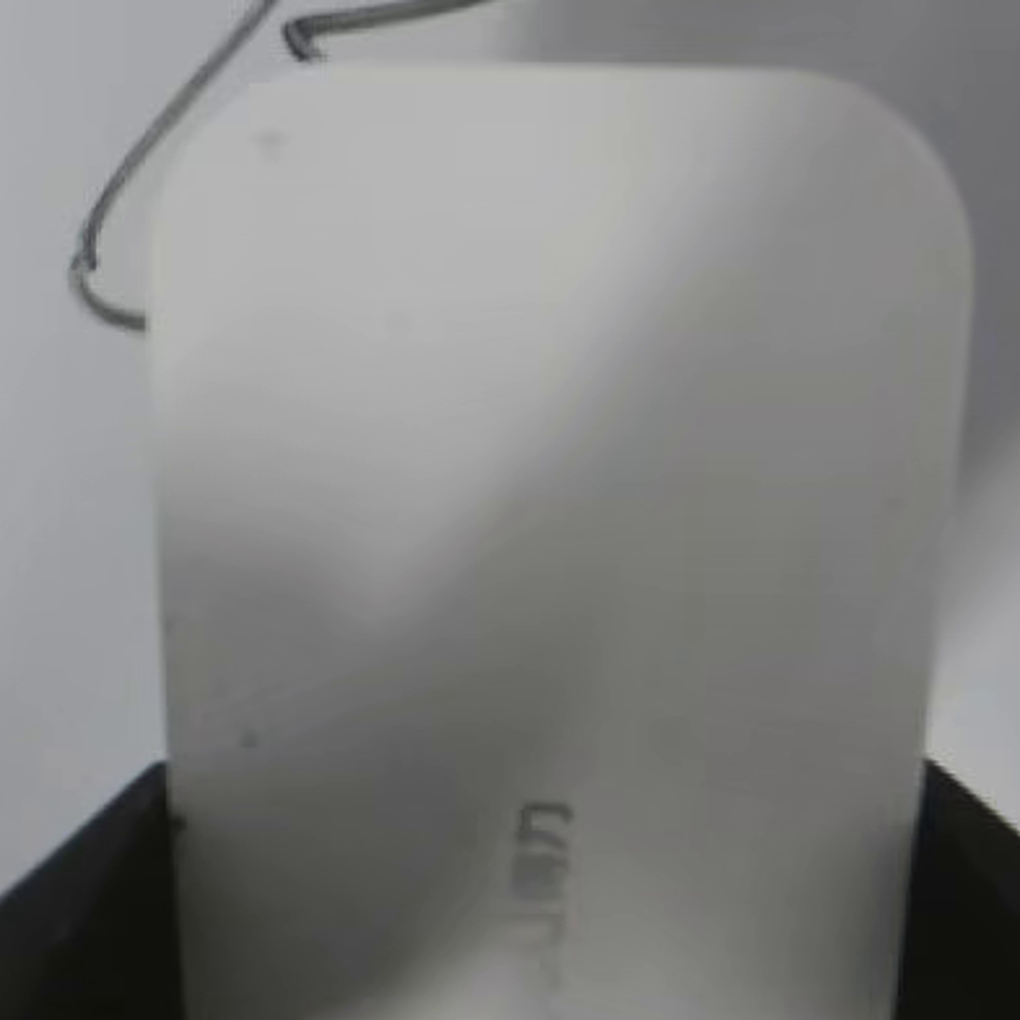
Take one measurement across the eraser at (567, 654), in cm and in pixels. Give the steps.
Actual size ≈ 6.3 cm
Edge pixels: (164, 654), (930, 654)
Size in pixels = 930 - 164 = 766 px
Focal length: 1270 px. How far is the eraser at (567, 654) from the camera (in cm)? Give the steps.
Distance = focal length × actual size / size in pixels = 1270 × 6.3 / 766 = 10.4 cm
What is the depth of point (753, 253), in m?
0.098
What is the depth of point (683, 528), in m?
0.103
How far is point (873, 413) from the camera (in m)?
0.100
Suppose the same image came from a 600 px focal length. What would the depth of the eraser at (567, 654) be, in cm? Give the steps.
Distance = focal length × actual size / size in pixels = 600 × 6.3 / 766 = 4.9 cm
